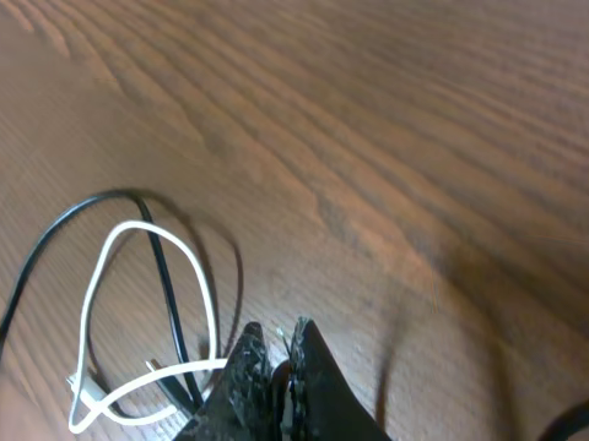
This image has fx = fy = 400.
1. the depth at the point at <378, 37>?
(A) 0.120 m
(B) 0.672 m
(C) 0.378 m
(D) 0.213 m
(D)
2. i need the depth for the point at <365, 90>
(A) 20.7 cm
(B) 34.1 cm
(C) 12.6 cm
(A)
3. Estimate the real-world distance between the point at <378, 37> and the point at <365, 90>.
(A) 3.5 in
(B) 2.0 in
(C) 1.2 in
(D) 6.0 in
(C)
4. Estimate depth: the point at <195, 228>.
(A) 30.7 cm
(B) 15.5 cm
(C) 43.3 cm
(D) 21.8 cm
(D)
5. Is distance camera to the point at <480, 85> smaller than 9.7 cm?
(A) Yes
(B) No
(B)
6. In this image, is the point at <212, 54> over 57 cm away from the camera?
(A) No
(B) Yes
(A)
